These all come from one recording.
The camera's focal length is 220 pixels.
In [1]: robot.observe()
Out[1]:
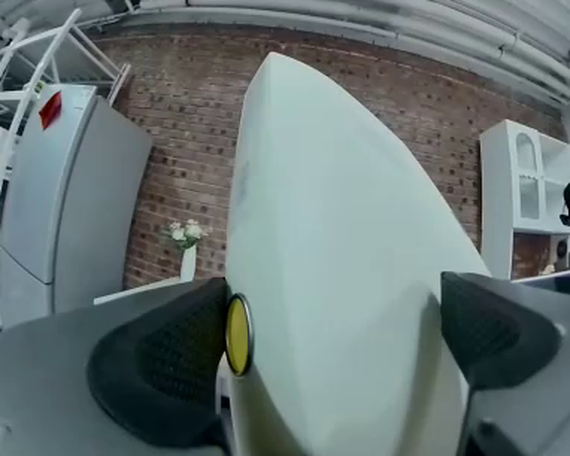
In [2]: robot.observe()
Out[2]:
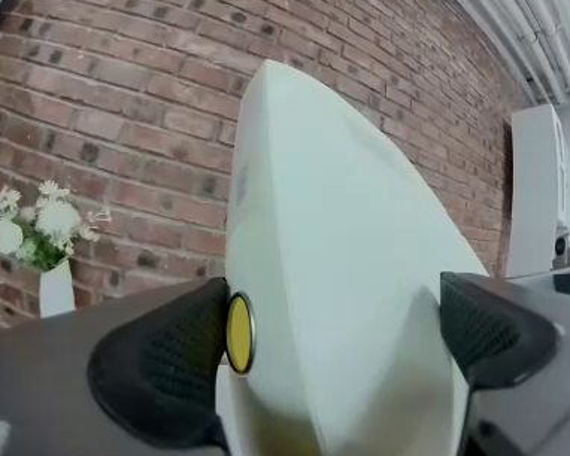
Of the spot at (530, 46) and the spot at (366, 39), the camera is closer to the spot at (366, 39).
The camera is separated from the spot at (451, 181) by 71 centimetres.
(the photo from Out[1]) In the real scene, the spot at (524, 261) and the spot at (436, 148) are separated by 109 centimetres, point to point.
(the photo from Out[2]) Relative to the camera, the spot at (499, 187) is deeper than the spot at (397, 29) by 32 centimetres.
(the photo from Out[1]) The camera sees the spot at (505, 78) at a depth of 101 centimetres.
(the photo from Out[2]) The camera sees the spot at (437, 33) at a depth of 60 centimetres.
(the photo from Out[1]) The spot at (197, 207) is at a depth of 132 centimetres.
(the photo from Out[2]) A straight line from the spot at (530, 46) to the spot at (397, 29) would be 134 centimetres long.
